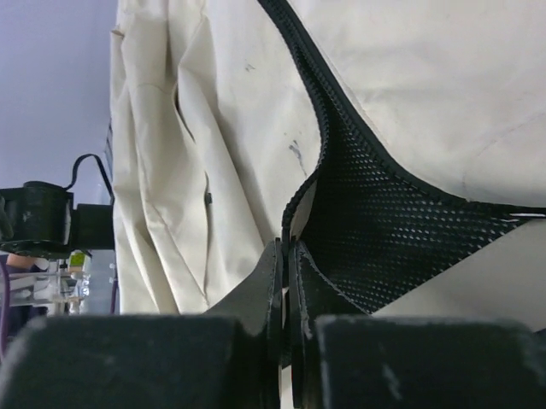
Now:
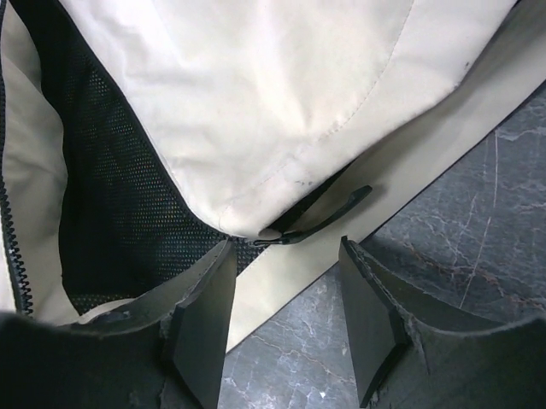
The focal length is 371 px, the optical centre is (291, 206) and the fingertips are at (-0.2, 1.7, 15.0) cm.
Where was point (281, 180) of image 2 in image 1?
out of view
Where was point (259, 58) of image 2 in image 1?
out of view
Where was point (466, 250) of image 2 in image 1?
out of view
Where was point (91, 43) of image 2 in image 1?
out of view
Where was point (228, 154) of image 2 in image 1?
[467, 73]
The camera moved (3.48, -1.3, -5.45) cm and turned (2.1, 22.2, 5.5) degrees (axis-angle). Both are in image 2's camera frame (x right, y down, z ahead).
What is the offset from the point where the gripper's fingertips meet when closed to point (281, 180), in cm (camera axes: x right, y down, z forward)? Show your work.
Same point in image 1: out of view, so can't triangulate
Estimated depth: about 14.1 cm
Right of the camera = (x - centre x) * depth / focal length = (281 - 291) * 14.1 / 371 = -0.4 cm
Down from the camera = (y - centre y) * depth / focal length = (180 - 206) * 14.1 / 371 = -1.0 cm
From the fingertips = (right, down, depth) - fingertips = (-0.4, -1.0, 14.1) - (-0.2, 1.7, 15.0) = (-0.2, -2.7, -0.9) cm
Between the fingers? no
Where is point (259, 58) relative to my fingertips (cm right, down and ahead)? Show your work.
Same point in image 1: out of view, so can't triangulate
Estimated depth: about 16.5 cm
Right of the camera = (x - centre x) * depth / focal length = (259 - 291) * 16.5 / 371 = -1.4 cm
Down from the camera = (y - centre y) * depth / focal length = (58 - 206) * 16.5 / 371 = -6.6 cm
From the fingertips = (right, down, depth) - fingertips = (-1.4, -6.6, 16.5) - (-0.2, 1.7, 15.0) = (-1.2, -8.3, 1.5) cm
Between the fingers? no
